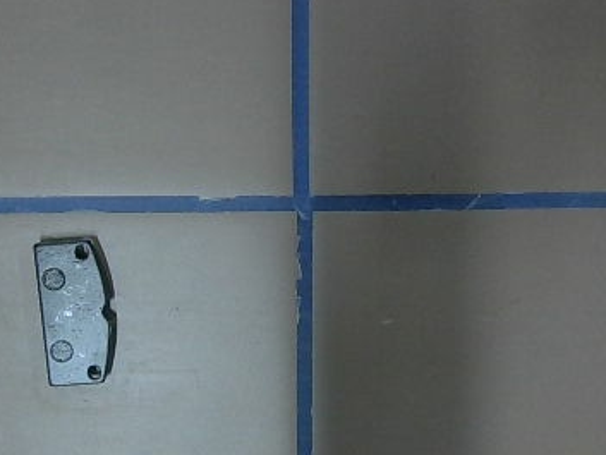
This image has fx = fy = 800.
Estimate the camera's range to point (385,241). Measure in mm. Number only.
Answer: 491
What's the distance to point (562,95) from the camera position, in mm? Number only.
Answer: 488
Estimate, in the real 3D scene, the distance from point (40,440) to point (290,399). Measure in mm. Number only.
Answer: 162
